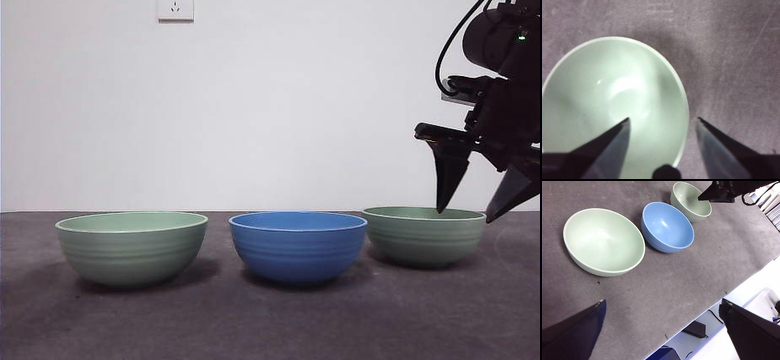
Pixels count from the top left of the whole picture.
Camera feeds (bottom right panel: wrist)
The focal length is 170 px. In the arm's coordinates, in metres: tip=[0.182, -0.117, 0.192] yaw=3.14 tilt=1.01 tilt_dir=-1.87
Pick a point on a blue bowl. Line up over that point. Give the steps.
Blue bowl: at (667, 226)
Spot straight below the gripper: (613, 351)
Error right in the picture ≈ 0.096 m
Error up in the picture ≈ 0.311 m
Picture right, in the arm's axes = (cos(yaw), sin(yaw)) = (cos(3.14), sin(3.14)) = (-1.000, 0.002)
Picture up, in the arm's axes = (-sin(yaw), cos(yaw)) = (-0.002, -1.000)
Move = error right × picture right + error up × picture up = 0.096 × (-1.000, 0.002) + 0.311 × (-0.002, -1.000) = (-0.097, -0.311) m
Goal = tip + move = (0.182, -0.117) + (-0.097, -0.311) = (0.085, -0.428) m
Distance to move = √((-0.097)² + (-0.311)²) = 0.326 m
Already lined up (within 0.02 m)? 0.326 ≥ 0.02, so no
